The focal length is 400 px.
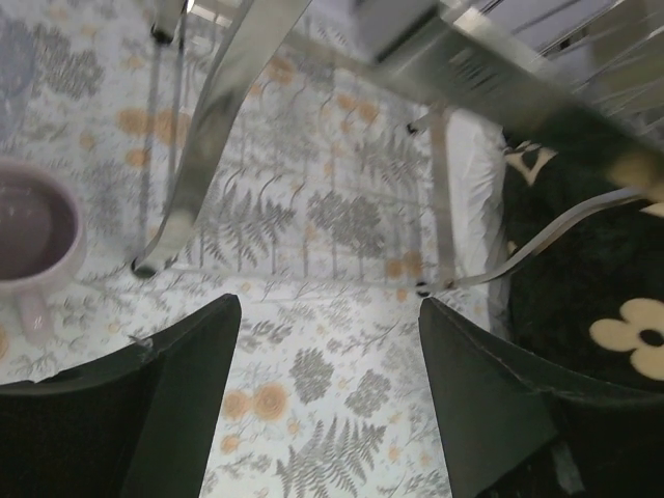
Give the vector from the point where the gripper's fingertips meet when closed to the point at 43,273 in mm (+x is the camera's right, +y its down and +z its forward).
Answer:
(-197, -6, 125)

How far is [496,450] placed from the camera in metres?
0.079

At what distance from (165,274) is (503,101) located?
0.354m

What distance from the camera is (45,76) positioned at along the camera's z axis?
372 millimetres

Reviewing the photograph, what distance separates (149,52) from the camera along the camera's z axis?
0.433 m

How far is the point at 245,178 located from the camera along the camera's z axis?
0.471 meters

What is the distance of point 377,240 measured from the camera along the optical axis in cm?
57.0

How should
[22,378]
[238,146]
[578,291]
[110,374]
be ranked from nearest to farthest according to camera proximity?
[110,374], [22,378], [238,146], [578,291]

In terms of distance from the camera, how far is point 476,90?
13.5cm

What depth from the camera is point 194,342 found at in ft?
0.339

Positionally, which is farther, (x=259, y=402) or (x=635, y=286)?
(x=635, y=286)

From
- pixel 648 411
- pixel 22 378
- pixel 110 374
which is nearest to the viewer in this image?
pixel 648 411

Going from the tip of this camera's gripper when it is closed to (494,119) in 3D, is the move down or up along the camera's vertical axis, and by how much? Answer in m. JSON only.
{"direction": "up", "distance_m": 0.070}

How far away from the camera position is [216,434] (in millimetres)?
402

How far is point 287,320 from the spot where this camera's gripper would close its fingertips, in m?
0.329

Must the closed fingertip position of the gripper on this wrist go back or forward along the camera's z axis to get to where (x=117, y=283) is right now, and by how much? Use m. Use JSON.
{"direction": "forward", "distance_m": 0.227}

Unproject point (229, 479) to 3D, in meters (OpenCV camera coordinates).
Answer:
(-0.105, 0.226, 0.402)

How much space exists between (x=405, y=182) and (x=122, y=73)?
398mm

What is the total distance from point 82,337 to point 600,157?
0.403 metres

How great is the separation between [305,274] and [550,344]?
1.248 feet

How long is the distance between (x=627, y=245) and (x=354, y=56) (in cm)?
46.9

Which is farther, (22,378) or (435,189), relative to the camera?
(435,189)

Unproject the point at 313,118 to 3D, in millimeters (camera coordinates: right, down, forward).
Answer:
(-28, -184, 546)

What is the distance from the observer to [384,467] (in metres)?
0.508

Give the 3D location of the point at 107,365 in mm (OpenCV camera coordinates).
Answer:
(-47, 23, 83)

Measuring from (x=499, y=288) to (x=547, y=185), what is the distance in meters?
0.193

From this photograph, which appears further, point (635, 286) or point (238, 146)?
point (635, 286)
